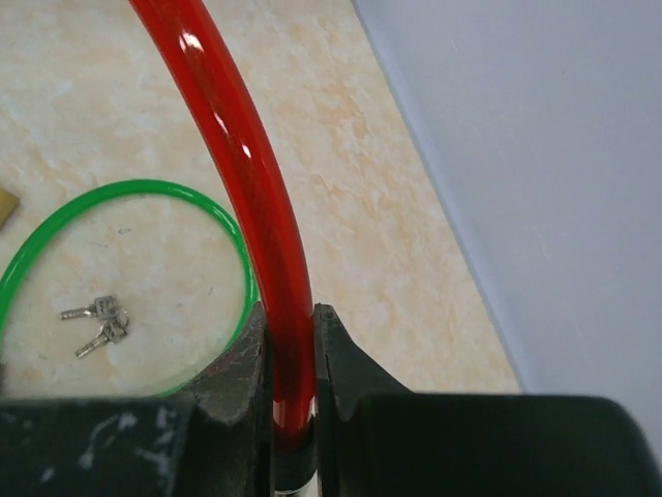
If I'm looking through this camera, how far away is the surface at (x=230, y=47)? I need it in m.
Approximately 0.483 meters

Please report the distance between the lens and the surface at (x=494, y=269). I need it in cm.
Approximately 61.4 centimeters

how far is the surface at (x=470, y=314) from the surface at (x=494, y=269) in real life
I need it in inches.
Approximately 2.9 inches

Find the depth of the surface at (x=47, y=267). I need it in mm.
Approximately 339 millimeters

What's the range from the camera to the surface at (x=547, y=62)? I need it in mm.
Approximately 487 millimeters

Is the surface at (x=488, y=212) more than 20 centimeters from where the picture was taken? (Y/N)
Y

